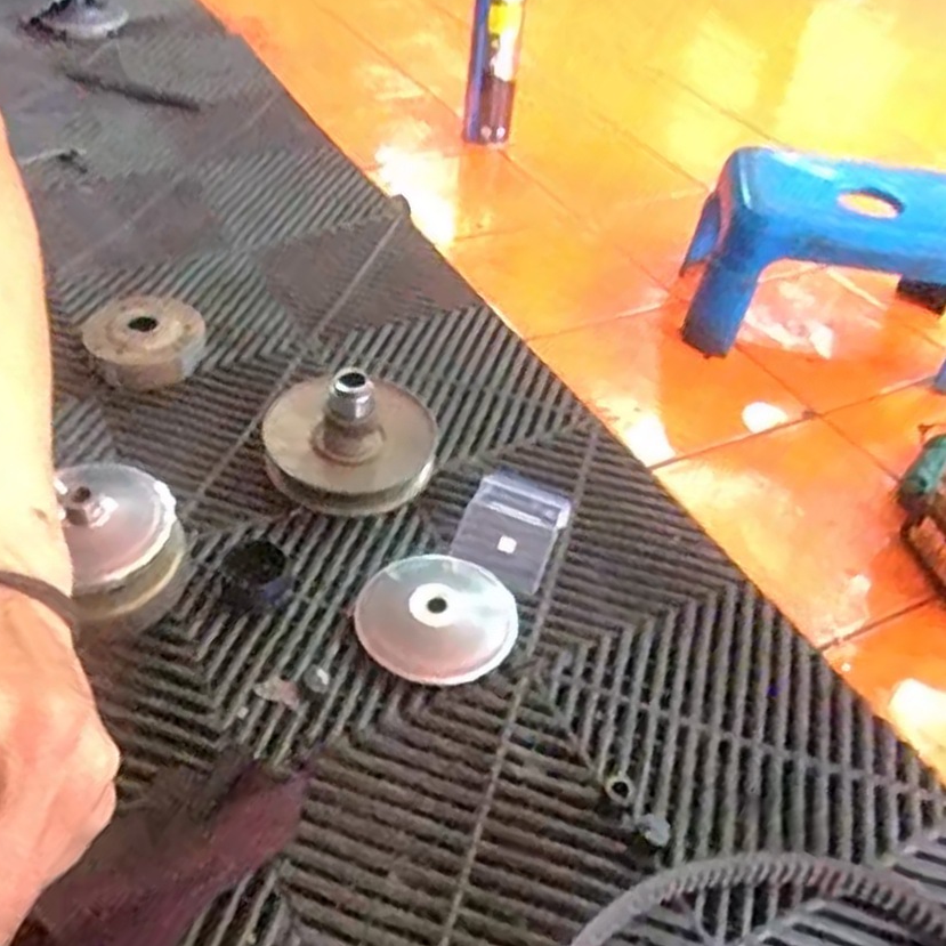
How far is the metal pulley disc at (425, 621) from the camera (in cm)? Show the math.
Opposite edges: (352, 618), (518, 618)
Actual size ≈ 11.6 cm
Size in the image = 518 - 352 = 166 px
Focal length ≈ 900 px
Distance = focal length × actual size / size in the image = 900 × 11.6 / 166 = 62.9 cm
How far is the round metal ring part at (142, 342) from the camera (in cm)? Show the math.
Opposite edges: (80, 341), (206, 341)
Actual size ≈ 11.6 cm
Size in the image = 206 - 80 = 126 px
Distance = focal length × actual size / size in the image = 900 × 11.6 / 126 = 82.9 cm
